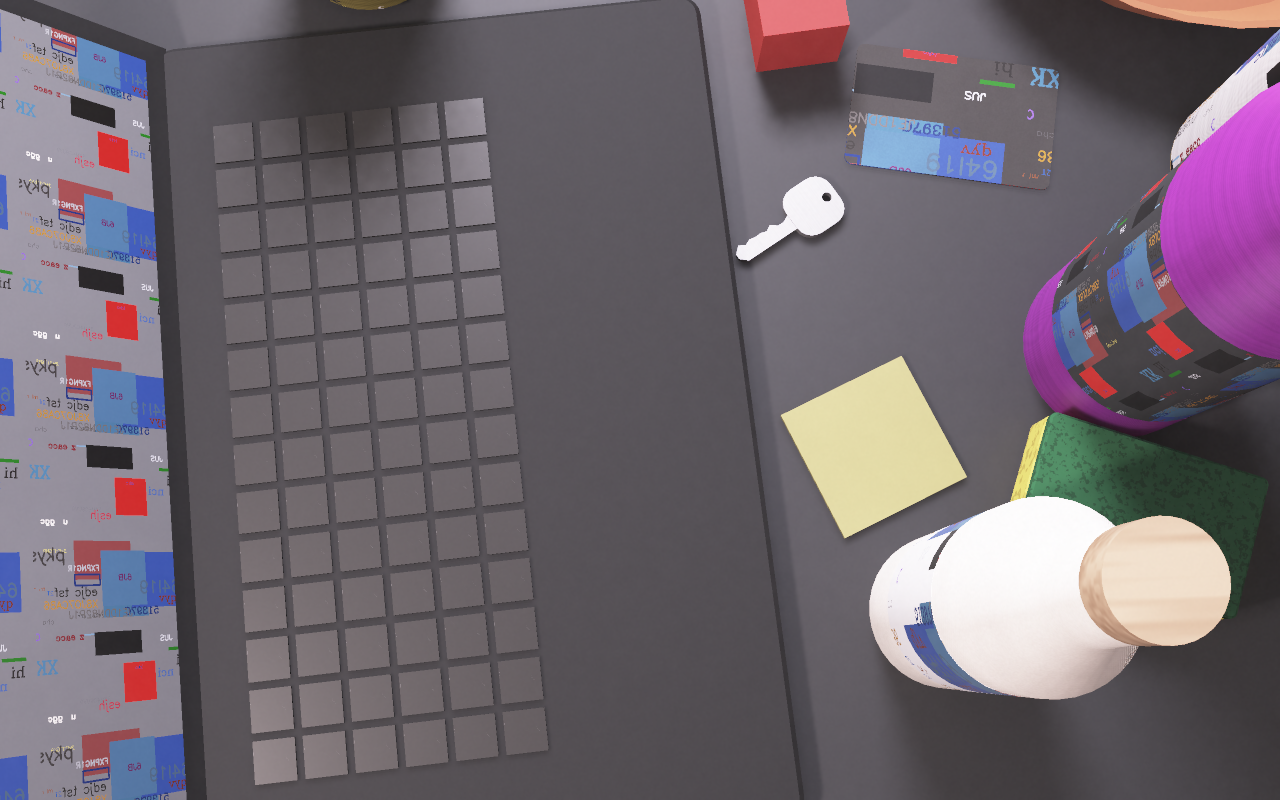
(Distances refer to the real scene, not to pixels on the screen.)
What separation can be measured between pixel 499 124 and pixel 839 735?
0.281m

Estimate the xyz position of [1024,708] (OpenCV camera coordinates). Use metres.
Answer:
(0.150, 0.120, 0.543)

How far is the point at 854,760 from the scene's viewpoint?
0.539 meters

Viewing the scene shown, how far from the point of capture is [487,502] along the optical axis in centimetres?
54.4

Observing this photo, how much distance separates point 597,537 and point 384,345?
0.375 feet

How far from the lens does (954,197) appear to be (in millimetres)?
581

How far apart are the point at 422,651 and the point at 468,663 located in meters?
0.018

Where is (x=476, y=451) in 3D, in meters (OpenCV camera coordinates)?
(-0.064, 0.020, 0.548)

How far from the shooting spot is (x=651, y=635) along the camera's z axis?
536mm

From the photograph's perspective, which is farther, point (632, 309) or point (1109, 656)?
point (632, 309)

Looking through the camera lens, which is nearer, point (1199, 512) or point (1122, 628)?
point (1122, 628)

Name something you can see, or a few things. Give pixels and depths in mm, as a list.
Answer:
- laptop (378, 419): 549 mm
- tile (873, 446): 559 mm

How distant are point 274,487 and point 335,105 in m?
0.159

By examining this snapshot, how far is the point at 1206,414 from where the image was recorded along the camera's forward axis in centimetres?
56.5

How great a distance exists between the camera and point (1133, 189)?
1.909 feet

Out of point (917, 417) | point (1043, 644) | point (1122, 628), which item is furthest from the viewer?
point (917, 417)

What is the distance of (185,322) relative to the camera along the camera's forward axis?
557 millimetres

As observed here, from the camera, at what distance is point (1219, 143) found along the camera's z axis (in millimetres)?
389
